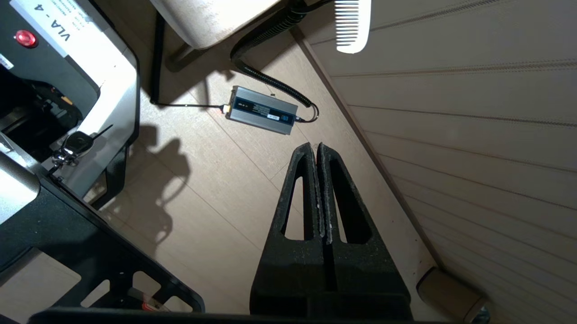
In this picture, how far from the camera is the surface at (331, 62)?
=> I'd say 88.4cm.
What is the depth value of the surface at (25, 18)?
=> About 51.8cm from the camera.
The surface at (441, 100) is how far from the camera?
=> That's 60.5cm.
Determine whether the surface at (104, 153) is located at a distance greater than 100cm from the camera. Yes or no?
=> no
